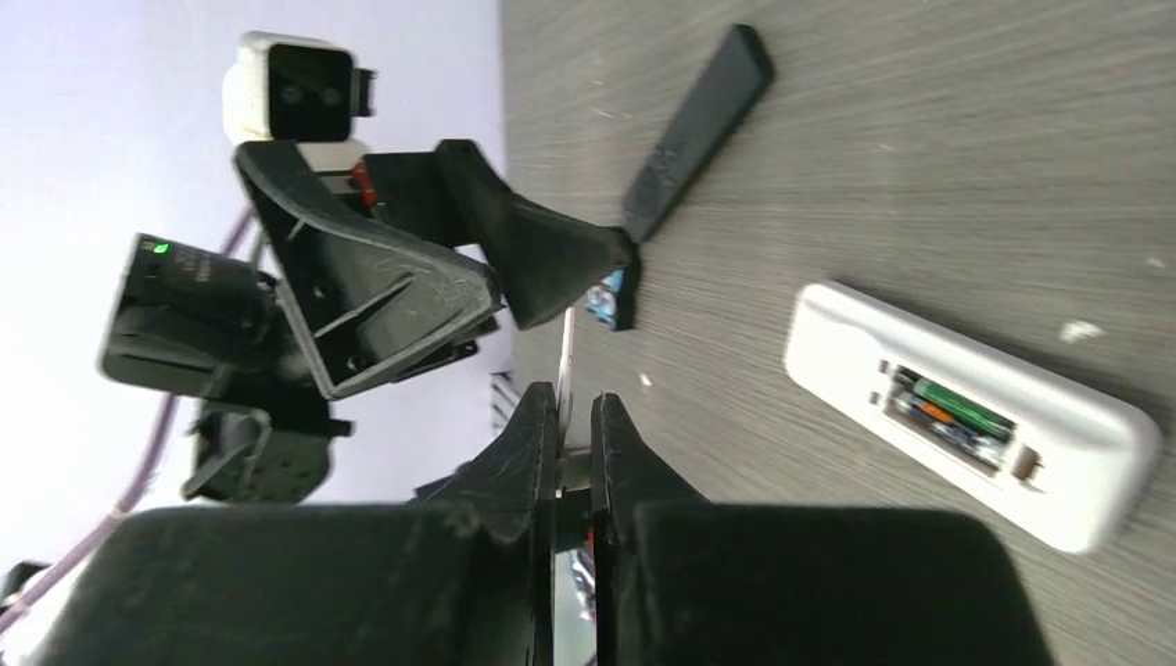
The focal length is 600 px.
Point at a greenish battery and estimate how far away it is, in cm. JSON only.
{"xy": [965, 410], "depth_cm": 20.0}
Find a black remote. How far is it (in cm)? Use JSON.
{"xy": [737, 77], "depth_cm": 29.6}
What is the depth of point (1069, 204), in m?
0.182
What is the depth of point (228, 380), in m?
0.299
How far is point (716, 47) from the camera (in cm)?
32.7
